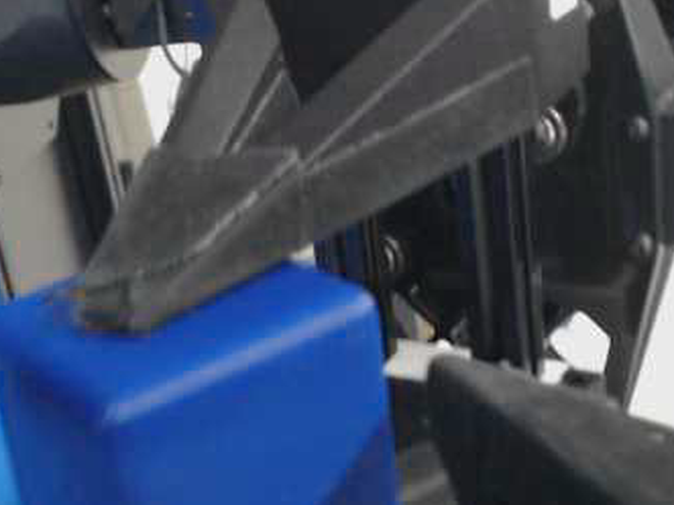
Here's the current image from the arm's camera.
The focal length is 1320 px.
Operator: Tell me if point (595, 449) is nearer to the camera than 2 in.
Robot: No.
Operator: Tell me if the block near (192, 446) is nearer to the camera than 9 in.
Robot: Yes.
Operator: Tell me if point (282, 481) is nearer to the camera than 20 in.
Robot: Yes.
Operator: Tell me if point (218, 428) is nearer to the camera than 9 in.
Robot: Yes.
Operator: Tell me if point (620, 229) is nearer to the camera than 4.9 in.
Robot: No.
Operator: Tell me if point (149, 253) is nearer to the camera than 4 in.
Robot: No.
